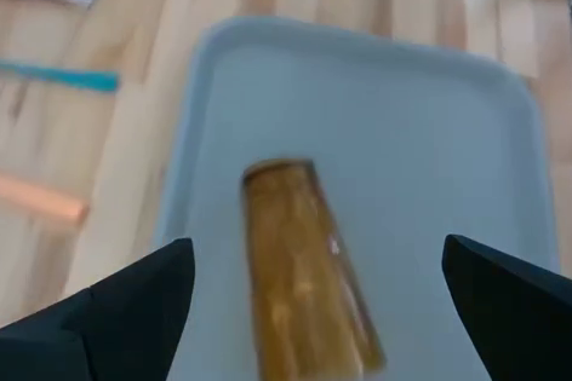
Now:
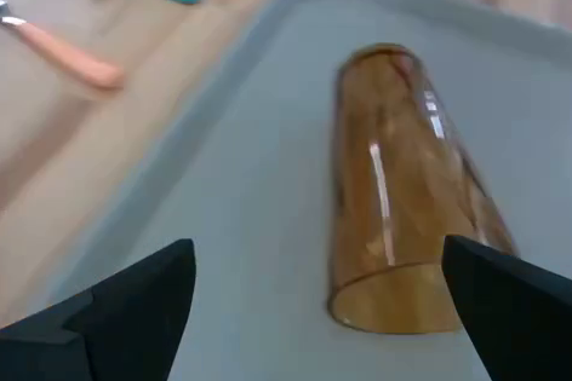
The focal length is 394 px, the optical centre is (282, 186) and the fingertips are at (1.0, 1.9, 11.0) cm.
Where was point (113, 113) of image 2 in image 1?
[89, 243]
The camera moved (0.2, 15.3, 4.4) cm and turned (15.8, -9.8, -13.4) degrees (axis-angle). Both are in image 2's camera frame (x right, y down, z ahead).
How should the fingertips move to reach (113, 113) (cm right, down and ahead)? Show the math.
Match in image 1: (89, 243)
Lens distortion: small
Corrected for the turn = (89, 243) rotated by (-15.8, 9.8, 13.4) degrees = (137, 312)
Shift in y = 312 - 113 = 199 px
Pixels from centre = 312 - 186 = 126 px
Depth = (focal length * move down - pixels from centre * move ahead) / shift = (394 * 15.3 - 126 * 4.4) / 199 = (6028.2 - 554.4) / 199 = 5473.8 / 199 = 27.5 cm
Right of the camera = (x - centre x) * depth / focal length = (113 - 282) * 27.5 / 394 = -11.8 cm
Down from the camera = (y - centre y) * depth / focal length = (113 - 186) * 27.5 / 394 = -5.1 cm
From the fingertips = (right, down, depth) - fingertips = (-11.8, -5.1, 27.5) - (1.0, 1.9, 11.0) = (-12.8, -7.0, 16.5) cm
Between the fingers? no
